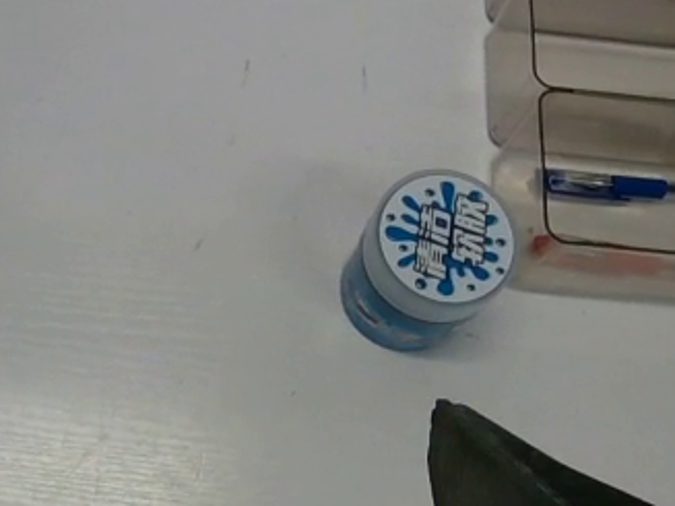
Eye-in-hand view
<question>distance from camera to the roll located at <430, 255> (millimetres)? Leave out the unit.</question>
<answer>338</answer>
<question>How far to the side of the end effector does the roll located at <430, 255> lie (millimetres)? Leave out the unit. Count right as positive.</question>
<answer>+85</answer>
